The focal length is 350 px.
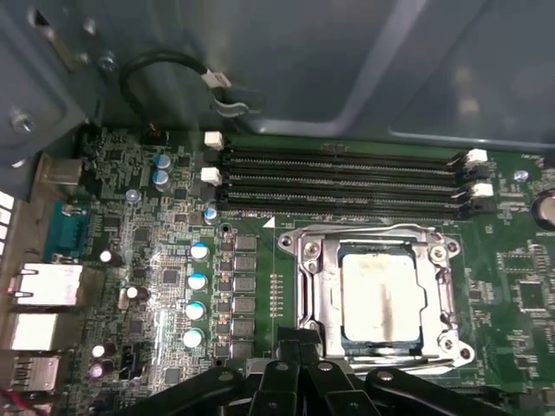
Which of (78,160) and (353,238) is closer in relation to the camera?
(78,160)

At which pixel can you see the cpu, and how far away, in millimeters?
(381, 291), 177 millimeters

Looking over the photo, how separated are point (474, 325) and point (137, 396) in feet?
0.580

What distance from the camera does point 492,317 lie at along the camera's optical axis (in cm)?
18.8

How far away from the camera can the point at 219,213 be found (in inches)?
7.36

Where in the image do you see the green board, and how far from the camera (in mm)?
[147, 259], 177 mm

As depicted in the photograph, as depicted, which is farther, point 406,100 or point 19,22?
point 406,100

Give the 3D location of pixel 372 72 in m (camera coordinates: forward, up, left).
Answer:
(0.155, 0.064, -0.044)

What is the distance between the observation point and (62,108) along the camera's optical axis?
0.130 metres

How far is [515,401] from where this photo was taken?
16.0 centimetres

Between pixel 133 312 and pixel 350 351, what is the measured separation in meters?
0.110

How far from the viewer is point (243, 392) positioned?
0.349 feet

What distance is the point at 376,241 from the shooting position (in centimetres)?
18.7

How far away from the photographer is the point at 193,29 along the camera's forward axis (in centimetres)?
13.4

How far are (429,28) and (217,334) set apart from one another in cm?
16.3

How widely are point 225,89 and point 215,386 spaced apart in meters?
0.133

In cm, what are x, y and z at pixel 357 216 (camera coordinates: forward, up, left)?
(19.5, -0.2, -4.6)

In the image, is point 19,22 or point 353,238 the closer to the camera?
point 19,22

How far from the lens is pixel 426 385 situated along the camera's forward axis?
0.104 m
